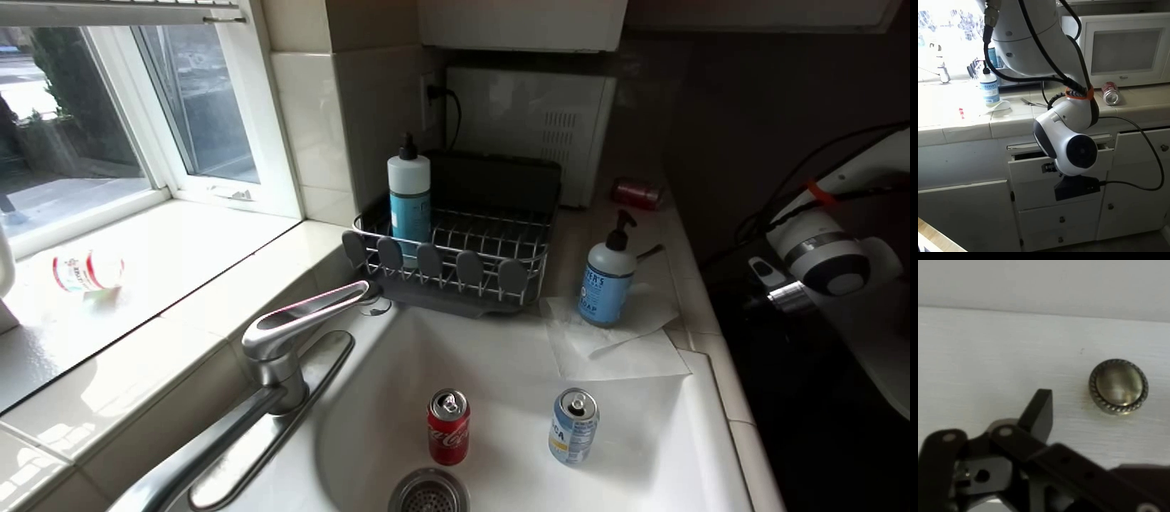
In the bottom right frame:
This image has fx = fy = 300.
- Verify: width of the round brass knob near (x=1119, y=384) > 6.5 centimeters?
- no
